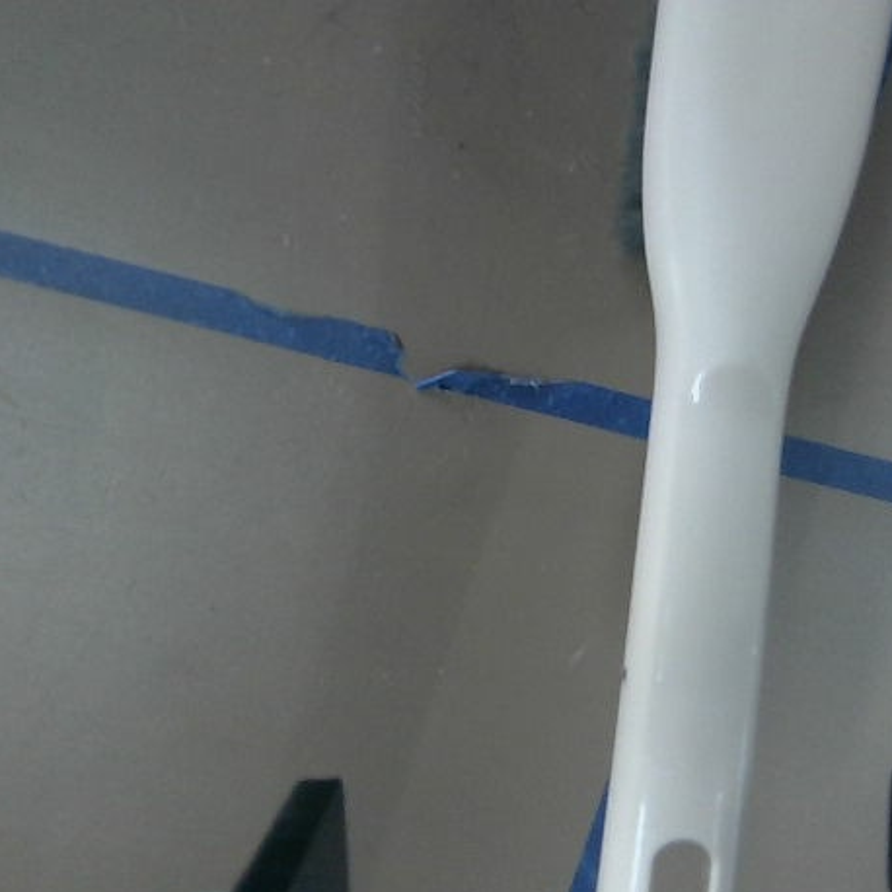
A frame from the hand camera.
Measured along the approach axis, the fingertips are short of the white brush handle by 9mm.
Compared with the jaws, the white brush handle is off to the right.
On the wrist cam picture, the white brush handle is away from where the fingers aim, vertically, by 124mm up.
